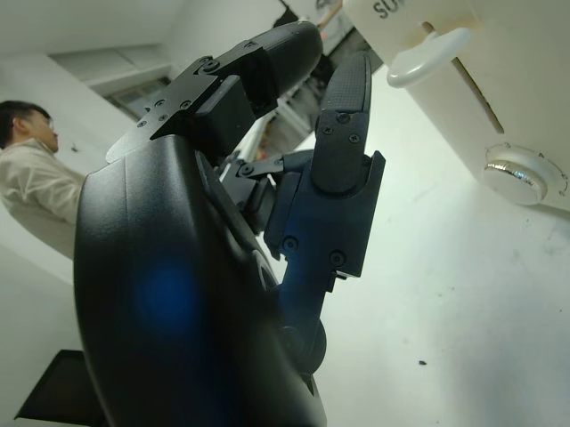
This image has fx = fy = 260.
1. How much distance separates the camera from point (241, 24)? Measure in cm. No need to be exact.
347
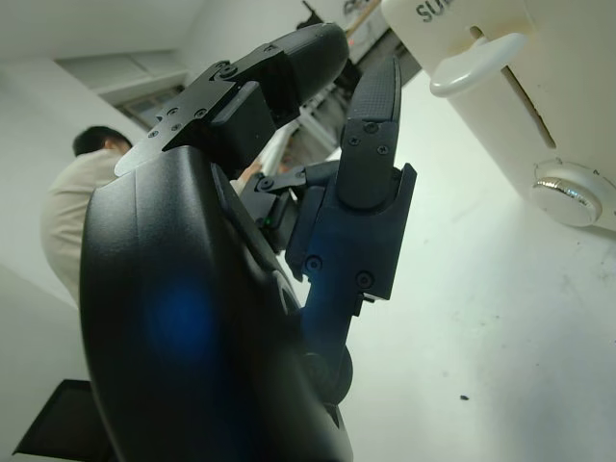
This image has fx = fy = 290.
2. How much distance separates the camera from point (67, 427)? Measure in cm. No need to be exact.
113
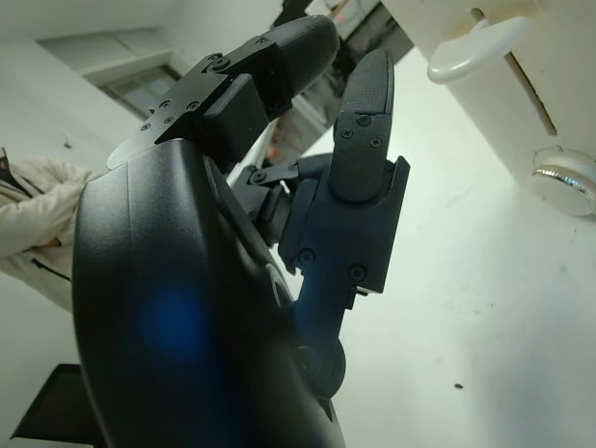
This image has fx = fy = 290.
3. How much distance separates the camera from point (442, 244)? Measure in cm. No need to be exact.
22
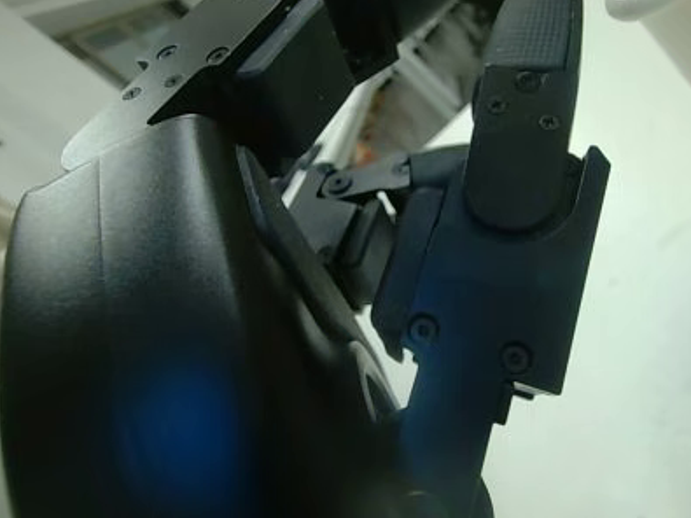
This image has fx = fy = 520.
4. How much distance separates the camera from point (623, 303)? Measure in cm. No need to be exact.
23
